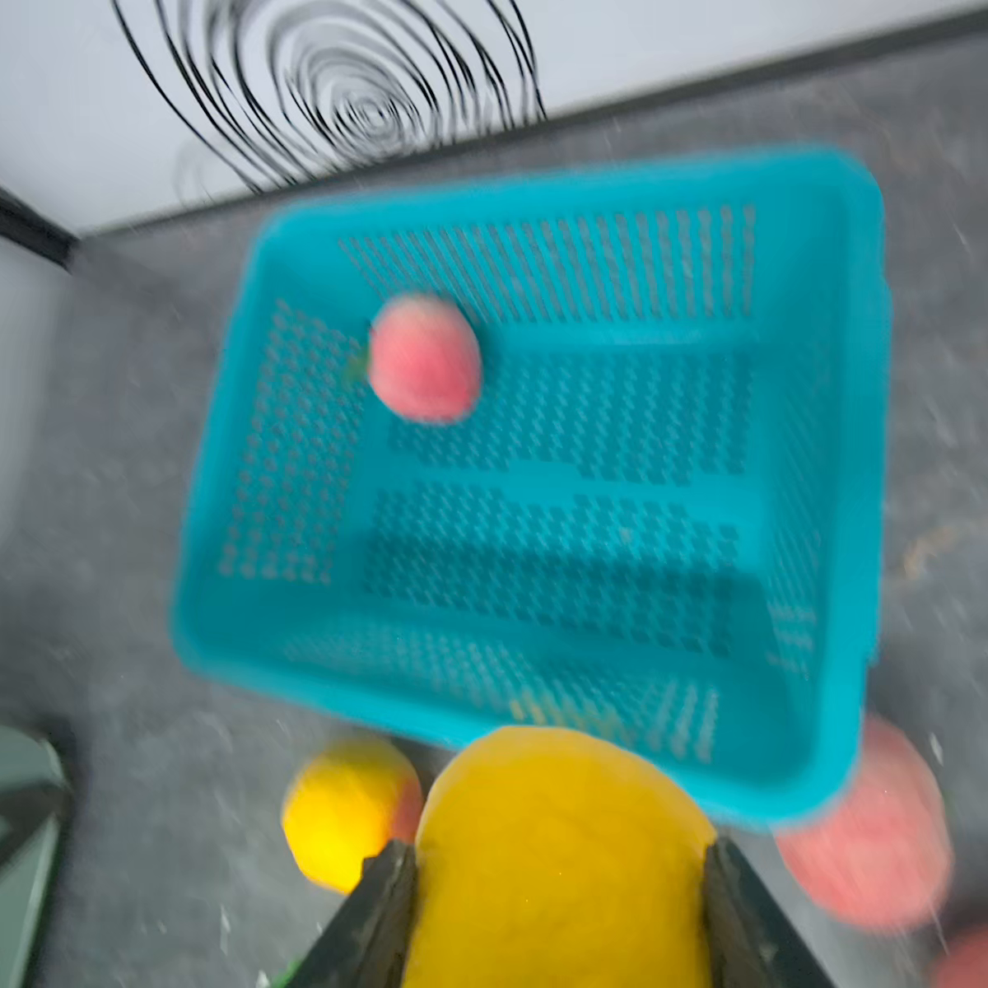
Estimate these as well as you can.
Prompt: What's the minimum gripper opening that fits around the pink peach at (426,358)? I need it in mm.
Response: 69mm

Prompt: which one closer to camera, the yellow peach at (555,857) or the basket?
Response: The yellow peach

